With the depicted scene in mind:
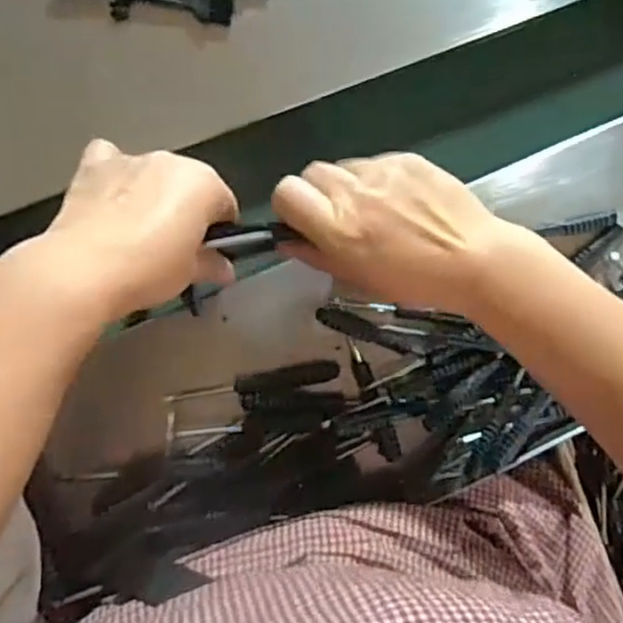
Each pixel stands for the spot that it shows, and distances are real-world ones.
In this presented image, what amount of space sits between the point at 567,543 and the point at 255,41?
414 mm

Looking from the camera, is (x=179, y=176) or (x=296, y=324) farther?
(x=296, y=324)

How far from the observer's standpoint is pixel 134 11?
45.7 cm

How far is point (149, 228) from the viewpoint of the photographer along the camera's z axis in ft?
1.188

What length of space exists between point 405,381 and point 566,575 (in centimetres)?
18.2

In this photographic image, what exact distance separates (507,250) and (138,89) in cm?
26.9

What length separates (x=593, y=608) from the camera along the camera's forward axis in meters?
0.506

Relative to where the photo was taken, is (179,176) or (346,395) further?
(346,395)

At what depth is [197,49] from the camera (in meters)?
0.474

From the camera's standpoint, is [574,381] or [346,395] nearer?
[574,381]

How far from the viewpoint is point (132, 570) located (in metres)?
0.455

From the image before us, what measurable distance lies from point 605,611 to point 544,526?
77 millimetres

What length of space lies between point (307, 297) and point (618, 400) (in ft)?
0.681

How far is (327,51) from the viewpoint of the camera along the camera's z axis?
56.4 cm

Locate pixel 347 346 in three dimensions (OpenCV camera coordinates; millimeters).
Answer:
(25, 22, 481)

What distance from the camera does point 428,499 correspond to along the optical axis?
470mm

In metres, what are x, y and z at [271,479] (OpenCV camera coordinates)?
(-0.024, 0.106, 0.472)

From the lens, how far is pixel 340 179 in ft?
1.283

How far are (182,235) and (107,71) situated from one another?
0.557 feet

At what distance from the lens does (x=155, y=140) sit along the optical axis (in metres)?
0.493

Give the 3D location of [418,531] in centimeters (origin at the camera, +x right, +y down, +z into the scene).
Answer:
(6.5, 12.9, 43.5)
